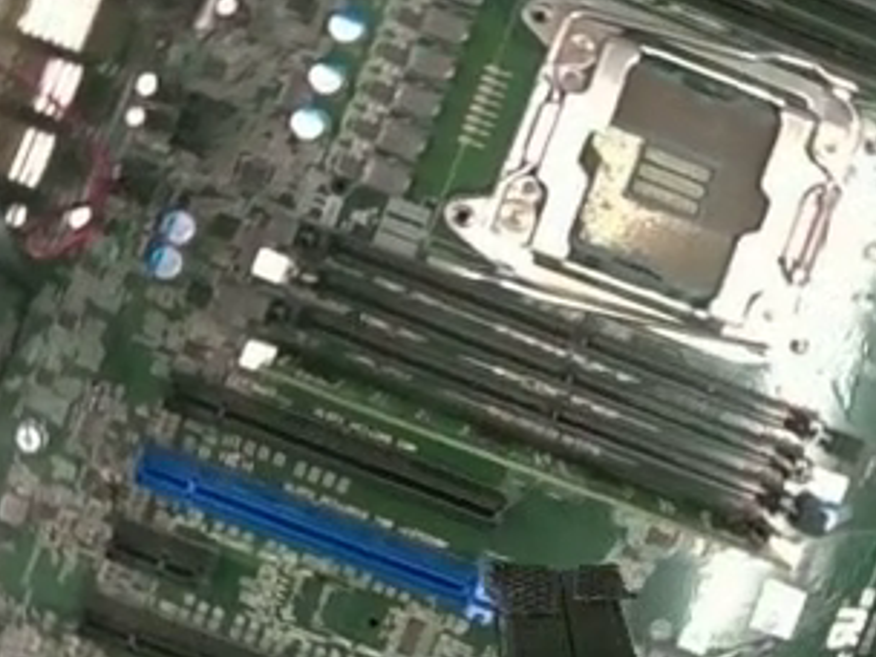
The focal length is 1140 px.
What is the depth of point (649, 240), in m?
0.296
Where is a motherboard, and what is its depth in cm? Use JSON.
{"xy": [606, 185], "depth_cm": 29.6}
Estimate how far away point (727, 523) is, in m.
0.299
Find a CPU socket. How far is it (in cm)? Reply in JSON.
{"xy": [664, 194], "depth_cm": 29.7}
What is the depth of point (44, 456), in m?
0.293
